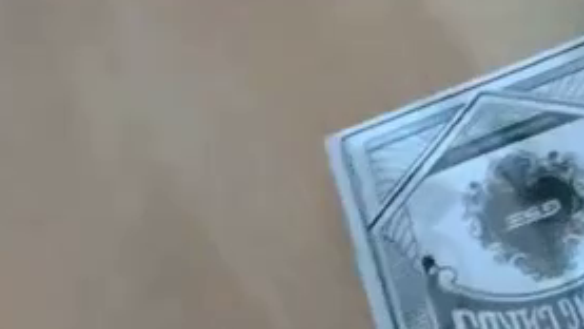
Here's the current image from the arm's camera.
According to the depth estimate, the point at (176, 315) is six inches from the camera.
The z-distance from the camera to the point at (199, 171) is seven inches.
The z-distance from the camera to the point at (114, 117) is eight inches.
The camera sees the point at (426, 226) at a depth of five inches.
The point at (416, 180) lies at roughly five inches from the camera.
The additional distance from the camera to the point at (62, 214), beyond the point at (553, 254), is three inches.
